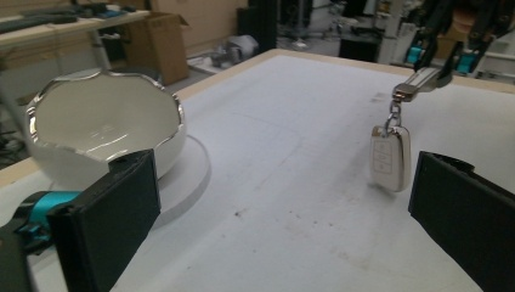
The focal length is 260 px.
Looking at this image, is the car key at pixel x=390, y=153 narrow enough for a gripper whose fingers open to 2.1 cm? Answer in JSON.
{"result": false}
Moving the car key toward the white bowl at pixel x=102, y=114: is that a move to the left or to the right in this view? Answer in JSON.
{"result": "left"}
